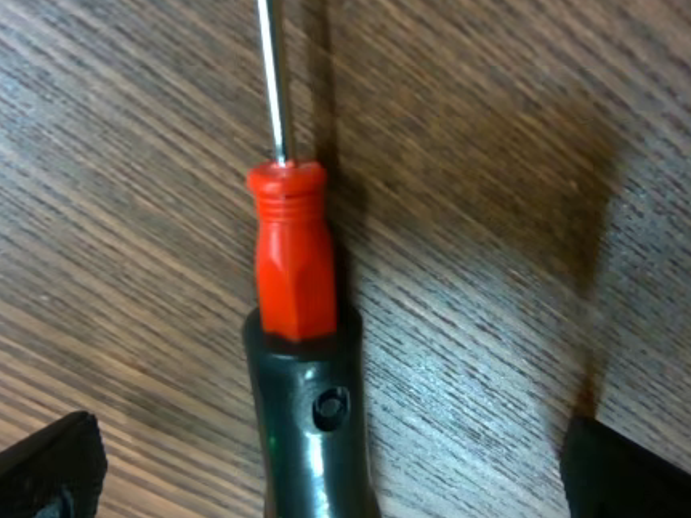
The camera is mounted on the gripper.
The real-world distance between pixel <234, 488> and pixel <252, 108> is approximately 81 mm.
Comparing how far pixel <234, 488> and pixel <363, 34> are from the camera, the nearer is pixel <363, 34>.
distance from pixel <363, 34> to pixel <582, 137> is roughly 33 mm
